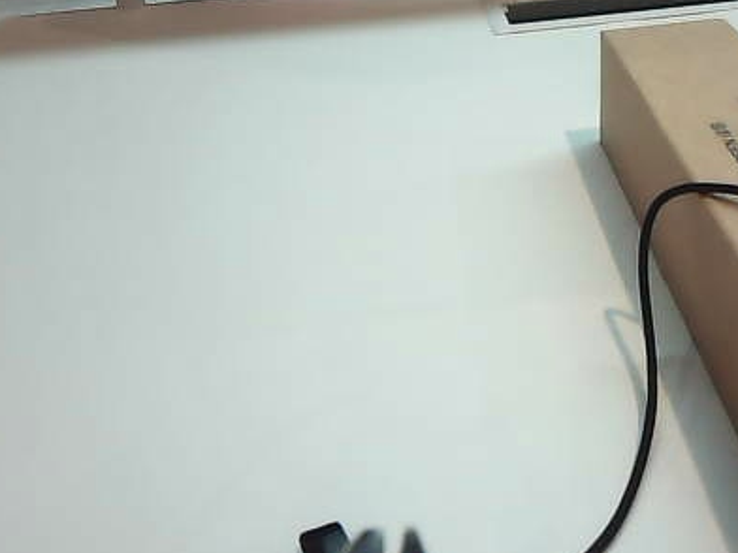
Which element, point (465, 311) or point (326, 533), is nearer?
point (326, 533)

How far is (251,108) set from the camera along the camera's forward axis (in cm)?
56.3

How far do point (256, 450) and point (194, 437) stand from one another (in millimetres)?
26

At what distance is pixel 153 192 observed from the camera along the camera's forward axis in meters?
0.485

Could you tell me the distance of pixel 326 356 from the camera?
350 mm

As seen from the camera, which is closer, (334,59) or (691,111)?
(691,111)

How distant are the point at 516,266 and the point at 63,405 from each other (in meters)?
0.193

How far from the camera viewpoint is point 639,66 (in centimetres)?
38.6

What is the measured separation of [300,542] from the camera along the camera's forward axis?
269 mm

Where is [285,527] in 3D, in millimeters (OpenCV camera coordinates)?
(-26, 80, 285)

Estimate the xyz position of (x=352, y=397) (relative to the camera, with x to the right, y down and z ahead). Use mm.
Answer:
(-6, 46, 329)

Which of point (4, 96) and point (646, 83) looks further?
point (4, 96)

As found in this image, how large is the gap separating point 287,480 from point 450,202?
186 mm

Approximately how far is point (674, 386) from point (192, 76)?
0.436m

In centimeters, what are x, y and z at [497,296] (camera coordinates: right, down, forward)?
(5.6, 0.9, 36.7)

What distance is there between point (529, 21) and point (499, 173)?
24.1 cm

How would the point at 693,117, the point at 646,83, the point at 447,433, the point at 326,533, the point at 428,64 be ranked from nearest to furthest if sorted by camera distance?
the point at 326,533
the point at 447,433
the point at 693,117
the point at 646,83
the point at 428,64

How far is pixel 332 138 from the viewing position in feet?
1.689

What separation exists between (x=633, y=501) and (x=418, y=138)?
283 mm

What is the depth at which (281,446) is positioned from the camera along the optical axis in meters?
0.314

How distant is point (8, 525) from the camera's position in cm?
30.4

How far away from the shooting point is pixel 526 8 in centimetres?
66.7

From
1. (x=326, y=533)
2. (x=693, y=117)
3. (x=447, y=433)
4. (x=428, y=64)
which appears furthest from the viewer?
(x=428, y=64)
